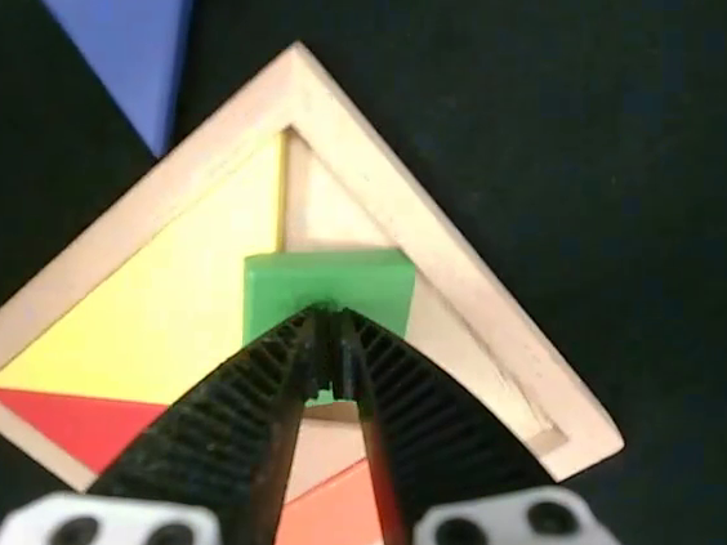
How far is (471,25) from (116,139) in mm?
79

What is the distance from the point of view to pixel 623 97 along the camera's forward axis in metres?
0.121

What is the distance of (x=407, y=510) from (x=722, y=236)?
0.333 feet

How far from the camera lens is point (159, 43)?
0.115 meters

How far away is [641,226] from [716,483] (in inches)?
3.41

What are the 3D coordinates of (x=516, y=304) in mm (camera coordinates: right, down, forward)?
(36, 8, 139)

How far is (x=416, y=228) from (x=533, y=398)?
0.057m

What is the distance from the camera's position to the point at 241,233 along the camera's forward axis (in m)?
0.130

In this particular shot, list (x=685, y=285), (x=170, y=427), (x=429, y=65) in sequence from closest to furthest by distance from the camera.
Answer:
(x=170, y=427)
(x=429, y=65)
(x=685, y=285)

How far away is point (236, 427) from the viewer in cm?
9.6

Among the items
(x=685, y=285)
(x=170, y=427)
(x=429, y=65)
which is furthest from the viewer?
(x=685, y=285)

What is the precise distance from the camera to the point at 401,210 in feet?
0.415

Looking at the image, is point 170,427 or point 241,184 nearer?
point 170,427

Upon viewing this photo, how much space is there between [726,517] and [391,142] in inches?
5.90

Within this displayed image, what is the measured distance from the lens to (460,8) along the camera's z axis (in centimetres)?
11.5

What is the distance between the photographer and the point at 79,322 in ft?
0.464

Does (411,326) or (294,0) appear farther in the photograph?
(411,326)

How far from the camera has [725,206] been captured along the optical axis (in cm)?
13.1

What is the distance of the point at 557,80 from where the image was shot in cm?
12.0

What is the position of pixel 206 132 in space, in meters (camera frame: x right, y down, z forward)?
(-0.032, -0.029, 0.120)

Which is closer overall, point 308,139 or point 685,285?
point 308,139

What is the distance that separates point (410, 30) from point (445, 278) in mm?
54

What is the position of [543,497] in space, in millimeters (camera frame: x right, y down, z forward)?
(24, 30, 81)
